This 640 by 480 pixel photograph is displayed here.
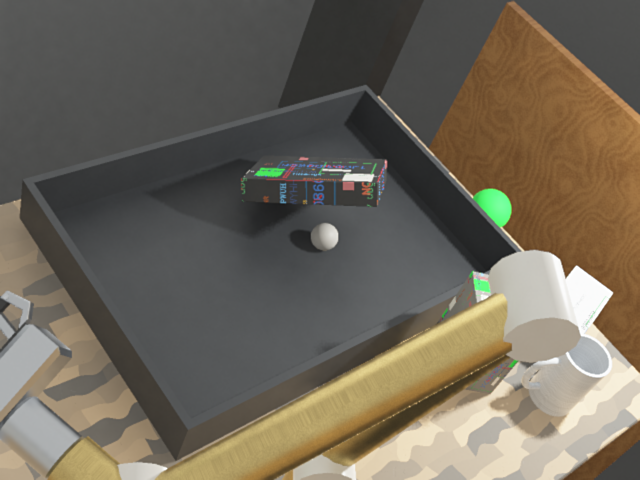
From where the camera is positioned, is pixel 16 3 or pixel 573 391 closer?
pixel 573 391

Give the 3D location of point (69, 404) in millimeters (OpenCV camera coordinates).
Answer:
(-291, 191, 1032)

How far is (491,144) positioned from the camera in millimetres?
1784

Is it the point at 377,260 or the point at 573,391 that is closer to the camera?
the point at 573,391

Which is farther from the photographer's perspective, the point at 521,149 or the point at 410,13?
the point at 410,13

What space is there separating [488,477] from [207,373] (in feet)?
1.257

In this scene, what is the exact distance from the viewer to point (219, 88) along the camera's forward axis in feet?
9.643

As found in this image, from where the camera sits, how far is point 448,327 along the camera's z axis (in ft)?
2.230

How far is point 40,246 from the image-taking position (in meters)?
1.154

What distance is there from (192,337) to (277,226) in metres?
0.245

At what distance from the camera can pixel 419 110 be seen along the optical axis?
3191 mm

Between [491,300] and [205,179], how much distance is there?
0.723 metres

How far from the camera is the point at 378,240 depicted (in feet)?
4.440

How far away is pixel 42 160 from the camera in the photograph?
2508 mm

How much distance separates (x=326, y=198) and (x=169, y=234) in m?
0.225

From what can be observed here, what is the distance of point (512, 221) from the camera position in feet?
5.915

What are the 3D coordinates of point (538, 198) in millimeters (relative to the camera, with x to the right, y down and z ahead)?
(426, -81, 1734)
